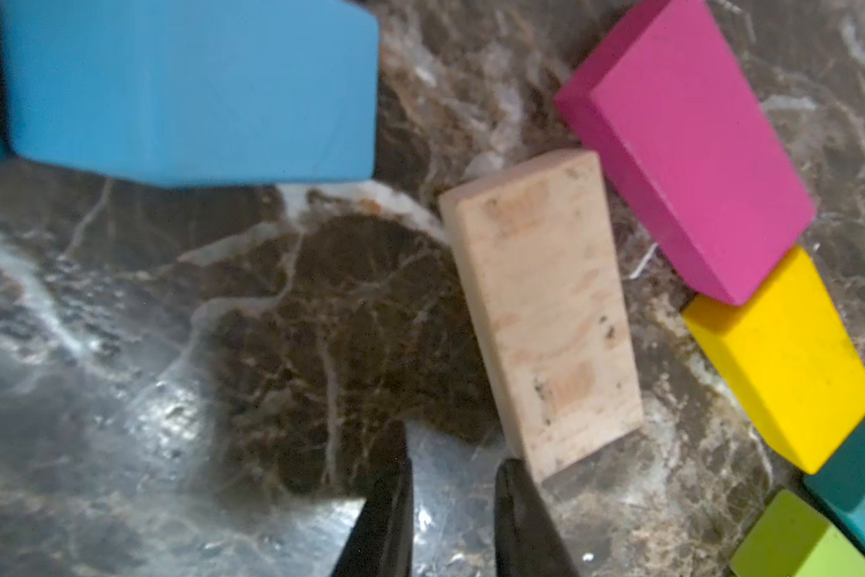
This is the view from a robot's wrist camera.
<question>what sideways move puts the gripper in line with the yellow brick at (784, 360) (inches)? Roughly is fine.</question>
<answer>right: 3 inches</answer>
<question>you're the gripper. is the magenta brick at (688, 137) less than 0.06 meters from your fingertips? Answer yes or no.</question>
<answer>no</answer>
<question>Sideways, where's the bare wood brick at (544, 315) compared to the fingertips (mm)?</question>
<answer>right: 18 millimeters</answer>
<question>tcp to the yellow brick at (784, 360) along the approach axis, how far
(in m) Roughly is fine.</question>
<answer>roughly 0.02 meters</answer>
